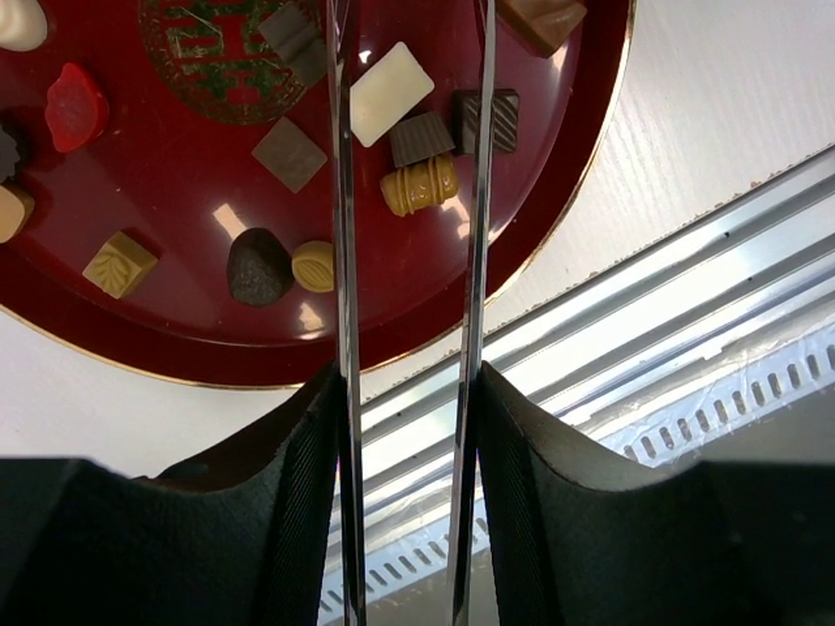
### Not the length, the width: how wide is the chocolate @ (420, 187)? A rough figure will do.
2 centimetres.

### When you look at this photo, can you tell me which of the two, the chocolate @ (420, 187) or the metal rail @ (679, 300), is positioned farther away from the camera that took it?
a. the chocolate
b. the metal rail
b

### Looking at this picture, how long is the chocolate @ (420, 187)? A rough figure will do.
3 centimetres.

